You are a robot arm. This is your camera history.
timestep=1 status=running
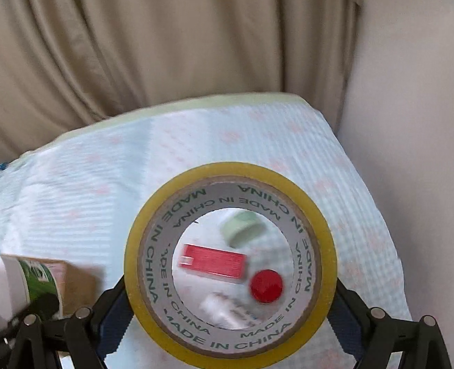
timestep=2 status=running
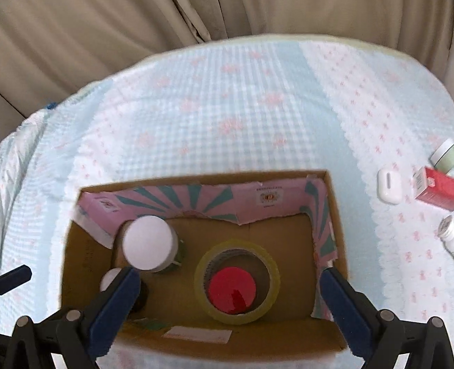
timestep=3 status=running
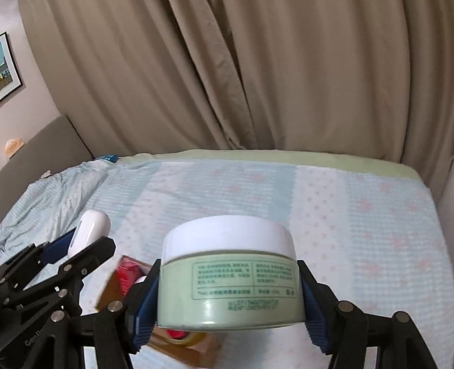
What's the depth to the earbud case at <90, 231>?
14.5cm
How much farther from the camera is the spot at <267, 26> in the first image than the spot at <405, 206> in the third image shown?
7.1cm
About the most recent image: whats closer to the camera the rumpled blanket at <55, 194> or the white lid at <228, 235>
the white lid
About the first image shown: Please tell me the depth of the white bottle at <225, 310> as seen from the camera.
25.1cm
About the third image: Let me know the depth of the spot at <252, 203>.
63.3cm
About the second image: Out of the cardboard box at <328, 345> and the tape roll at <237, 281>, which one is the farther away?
the tape roll
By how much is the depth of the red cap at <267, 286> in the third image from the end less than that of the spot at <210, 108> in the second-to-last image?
12.0cm
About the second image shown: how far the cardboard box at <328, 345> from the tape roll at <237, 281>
12.0cm
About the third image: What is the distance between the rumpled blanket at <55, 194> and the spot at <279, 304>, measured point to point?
127.9cm
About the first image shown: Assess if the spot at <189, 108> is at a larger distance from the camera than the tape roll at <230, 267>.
yes
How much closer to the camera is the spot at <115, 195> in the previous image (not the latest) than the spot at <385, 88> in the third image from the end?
20.4cm
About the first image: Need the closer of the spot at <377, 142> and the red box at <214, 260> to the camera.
the red box at <214, 260>
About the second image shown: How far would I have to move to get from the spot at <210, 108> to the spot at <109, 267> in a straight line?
33.5cm
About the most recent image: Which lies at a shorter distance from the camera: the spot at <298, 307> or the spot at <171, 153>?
the spot at <298, 307>
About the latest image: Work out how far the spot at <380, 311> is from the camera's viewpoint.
30.8cm
